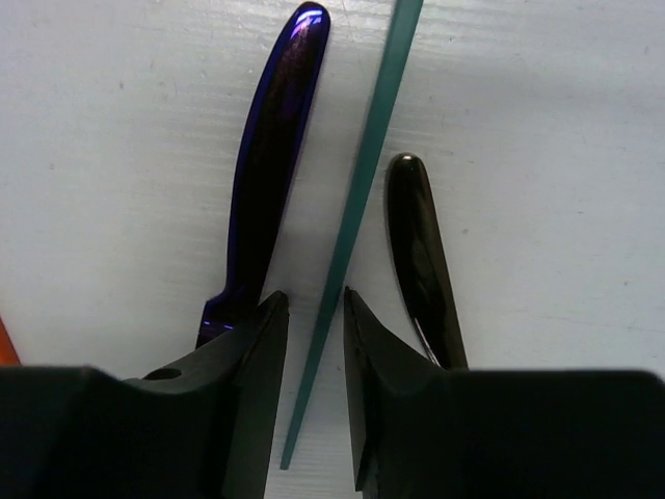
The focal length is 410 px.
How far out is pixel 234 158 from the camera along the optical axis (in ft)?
0.421

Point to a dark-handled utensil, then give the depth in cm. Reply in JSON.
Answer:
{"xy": [416, 250], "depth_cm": 13.8}

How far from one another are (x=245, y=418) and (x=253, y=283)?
6.2cm

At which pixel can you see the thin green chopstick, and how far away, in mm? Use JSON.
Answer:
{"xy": [358, 187], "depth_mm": 132}

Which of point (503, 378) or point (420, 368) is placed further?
point (420, 368)

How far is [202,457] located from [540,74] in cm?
13.0

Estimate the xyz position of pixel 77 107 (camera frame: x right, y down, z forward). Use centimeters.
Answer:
(-7.7, -4.5, 12.2)

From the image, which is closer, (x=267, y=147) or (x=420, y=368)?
(x=420, y=368)

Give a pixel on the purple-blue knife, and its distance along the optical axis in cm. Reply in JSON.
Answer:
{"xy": [272, 156], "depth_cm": 12.6}

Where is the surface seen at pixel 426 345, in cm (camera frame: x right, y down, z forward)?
(3.6, 3.4, 15.4)

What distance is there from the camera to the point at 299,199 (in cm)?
13.4

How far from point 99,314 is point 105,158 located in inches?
2.36

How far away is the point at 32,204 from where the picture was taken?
0.134 m

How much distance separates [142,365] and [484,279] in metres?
0.136

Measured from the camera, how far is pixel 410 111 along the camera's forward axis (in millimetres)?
123

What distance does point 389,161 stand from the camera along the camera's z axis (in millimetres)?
129

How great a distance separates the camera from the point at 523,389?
0.108 ft

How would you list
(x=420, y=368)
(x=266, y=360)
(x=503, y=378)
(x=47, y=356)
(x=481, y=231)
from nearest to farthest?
1. (x=503, y=378)
2. (x=420, y=368)
3. (x=266, y=360)
4. (x=481, y=231)
5. (x=47, y=356)

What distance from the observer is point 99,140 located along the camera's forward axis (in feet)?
0.412

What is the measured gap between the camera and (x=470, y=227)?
0.453ft
